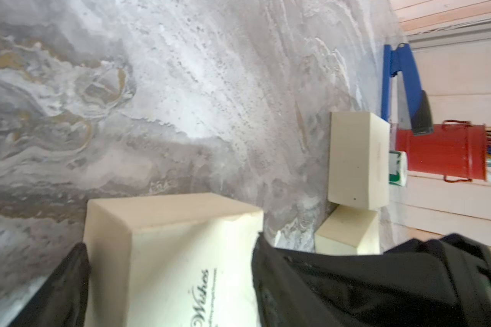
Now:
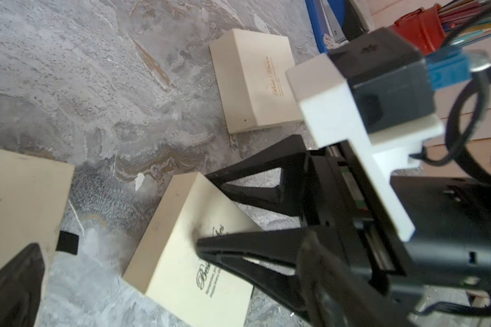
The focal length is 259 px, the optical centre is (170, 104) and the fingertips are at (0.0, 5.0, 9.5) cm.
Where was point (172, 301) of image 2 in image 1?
out of view
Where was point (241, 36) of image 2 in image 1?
[372, 119]
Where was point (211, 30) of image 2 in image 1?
[334, 97]
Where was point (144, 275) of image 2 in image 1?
out of view
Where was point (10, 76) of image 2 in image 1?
[225, 119]
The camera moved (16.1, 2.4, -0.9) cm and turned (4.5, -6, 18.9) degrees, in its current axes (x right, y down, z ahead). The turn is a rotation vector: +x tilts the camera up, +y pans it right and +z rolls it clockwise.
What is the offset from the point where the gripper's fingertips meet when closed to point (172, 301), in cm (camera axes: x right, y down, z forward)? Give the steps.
Same point in image 1: out of view, so can't triangulate
Depth ~ 15.2 cm
Right of the camera ~ 0.1 cm
Down from the camera ~ 10.9 cm
Offset = (right, down, depth) - fingertips = (0.1, 10.9, 15.2) - (0.0, 5.0, 9.5) = (0.1, 5.9, 5.7) cm
If I closed now, would that point be between the fingertips? no
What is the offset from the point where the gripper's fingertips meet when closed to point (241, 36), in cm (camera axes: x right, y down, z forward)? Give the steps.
Same point in image 1: (372, 119)
Lens distortion: small
With the camera's turn undone = (372, 119) rotated by (-4.5, 6, -18.9) degrees = (415, 64)
Shift in x = 415 - 241 = 174 px
Pixels from centre = 415 - 170 = 245 px
Depth = (focal length * move right - pixels from centre * move ahead) / shift = (259 * 16.1 - 245 * (-0.9)) / 174 = (4169.9 - (-220.5)) / 174 = 4390.4 / 174 = 25.2 cm
Right of the camera ~ 6.9 cm
Down from the camera ~ -6.2 cm
Offset = (right, down, depth) - fingertips = (6.9, -6.2, 25.2) - (0.0, 5.0, 9.5) = (6.9, -11.2, 15.7) cm
If I closed now, would that point be between the fingertips? no
